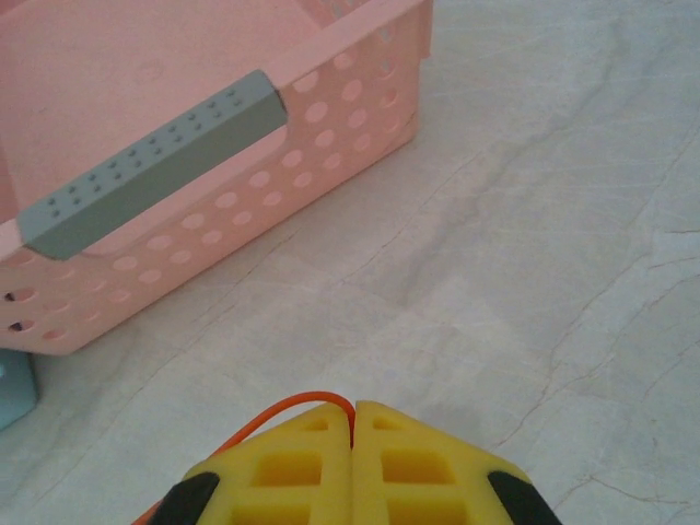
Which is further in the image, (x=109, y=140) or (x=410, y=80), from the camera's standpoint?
(x=109, y=140)

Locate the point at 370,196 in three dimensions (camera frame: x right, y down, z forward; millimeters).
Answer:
(11, -31, 194)

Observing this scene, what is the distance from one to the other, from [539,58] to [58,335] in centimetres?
24.8

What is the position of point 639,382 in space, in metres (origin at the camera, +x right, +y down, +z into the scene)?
(0.102, 0.041, 0.147)

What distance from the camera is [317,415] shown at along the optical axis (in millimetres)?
83

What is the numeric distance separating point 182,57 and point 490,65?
17.2 cm

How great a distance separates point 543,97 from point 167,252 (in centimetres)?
17.8

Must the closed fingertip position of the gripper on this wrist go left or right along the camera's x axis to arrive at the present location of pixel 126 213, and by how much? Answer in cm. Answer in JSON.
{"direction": "left", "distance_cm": 6.4}

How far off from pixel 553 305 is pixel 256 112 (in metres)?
0.127

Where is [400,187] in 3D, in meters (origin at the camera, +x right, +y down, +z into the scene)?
(0.025, -0.034, 0.193)

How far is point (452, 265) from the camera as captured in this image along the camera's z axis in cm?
17.6

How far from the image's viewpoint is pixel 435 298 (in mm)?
172

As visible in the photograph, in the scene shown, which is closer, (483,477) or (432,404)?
(483,477)

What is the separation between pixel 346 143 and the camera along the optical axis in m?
0.171

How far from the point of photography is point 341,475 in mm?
64

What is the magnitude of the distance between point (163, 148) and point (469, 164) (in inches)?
5.10

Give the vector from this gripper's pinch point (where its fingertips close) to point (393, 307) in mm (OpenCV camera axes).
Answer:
(18, -17, 81)

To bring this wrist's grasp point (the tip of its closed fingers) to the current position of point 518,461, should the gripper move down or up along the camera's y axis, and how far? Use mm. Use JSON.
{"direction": "down", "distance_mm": 32}

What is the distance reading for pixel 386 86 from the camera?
6.14 inches

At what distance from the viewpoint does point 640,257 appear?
0.163m

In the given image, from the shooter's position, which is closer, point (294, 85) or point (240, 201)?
point (294, 85)

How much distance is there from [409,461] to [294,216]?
142 mm

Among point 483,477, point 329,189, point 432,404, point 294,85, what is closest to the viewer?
point 483,477

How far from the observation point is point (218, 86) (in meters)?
0.234

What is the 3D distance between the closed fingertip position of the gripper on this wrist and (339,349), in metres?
0.079

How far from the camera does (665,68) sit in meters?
0.190

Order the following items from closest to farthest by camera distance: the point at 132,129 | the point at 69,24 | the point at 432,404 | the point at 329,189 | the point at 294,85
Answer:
the point at 294,85 → the point at 432,404 → the point at 329,189 → the point at 132,129 → the point at 69,24
